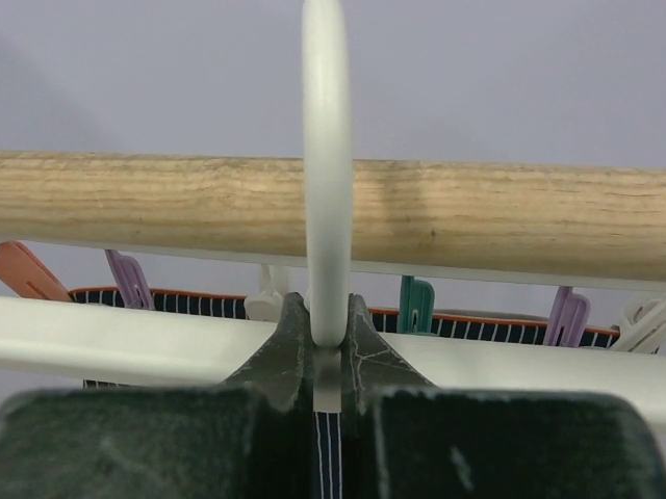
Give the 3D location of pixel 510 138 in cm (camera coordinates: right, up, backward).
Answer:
(16.6, 10.4, -42.0)

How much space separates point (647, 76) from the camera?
1.267ft

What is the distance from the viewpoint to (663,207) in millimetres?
102

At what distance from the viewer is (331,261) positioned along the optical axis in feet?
0.287

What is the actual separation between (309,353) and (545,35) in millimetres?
397

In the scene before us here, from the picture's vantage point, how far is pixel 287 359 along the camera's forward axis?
0.295 ft

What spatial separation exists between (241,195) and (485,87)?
1.146 feet

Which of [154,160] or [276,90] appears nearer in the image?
[154,160]

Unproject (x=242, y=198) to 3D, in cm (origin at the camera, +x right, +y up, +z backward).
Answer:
(-2.4, 1.4, -12.2)

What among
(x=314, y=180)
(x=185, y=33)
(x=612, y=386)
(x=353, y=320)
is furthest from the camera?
(x=185, y=33)

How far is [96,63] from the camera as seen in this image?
41.7 centimetres

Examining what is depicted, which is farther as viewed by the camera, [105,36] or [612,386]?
[105,36]

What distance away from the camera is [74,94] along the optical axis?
1.416ft

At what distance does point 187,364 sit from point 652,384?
0.480 ft

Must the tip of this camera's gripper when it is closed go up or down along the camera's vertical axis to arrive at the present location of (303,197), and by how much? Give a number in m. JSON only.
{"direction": "up", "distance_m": 0.031}

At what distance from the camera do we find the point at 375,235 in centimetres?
11.6

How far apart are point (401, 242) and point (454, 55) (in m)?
0.337

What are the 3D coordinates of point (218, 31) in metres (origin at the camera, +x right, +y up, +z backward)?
(-0.102, 0.193, -0.397)

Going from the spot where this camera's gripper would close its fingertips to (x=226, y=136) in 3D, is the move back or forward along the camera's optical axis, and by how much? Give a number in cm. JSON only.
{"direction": "forward", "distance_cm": 29.1}

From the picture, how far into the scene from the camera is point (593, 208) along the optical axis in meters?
0.105

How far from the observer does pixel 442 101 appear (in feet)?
1.348

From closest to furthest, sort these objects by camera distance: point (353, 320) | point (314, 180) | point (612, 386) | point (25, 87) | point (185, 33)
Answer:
point (314, 180) → point (353, 320) → point (612, 386) → point (185, 33) → point (25, 87)

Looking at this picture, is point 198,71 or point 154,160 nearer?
point 154,160

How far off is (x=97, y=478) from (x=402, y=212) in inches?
3.66

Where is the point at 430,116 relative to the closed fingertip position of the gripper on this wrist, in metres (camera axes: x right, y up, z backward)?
(0.092, 0.141, -0.269)

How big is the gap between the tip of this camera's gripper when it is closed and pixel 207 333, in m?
0.043

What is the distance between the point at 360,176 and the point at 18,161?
0.108m
